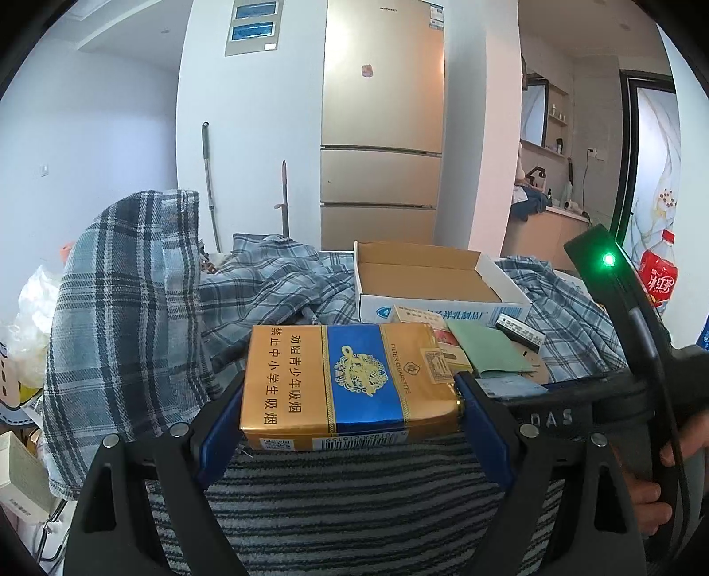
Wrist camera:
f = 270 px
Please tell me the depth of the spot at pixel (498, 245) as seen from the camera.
1382 millimetres.
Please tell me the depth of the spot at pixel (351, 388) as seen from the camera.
98 millimetres.
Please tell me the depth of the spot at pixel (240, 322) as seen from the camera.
291 millimetres.
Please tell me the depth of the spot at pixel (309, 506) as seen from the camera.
108 millimetres.
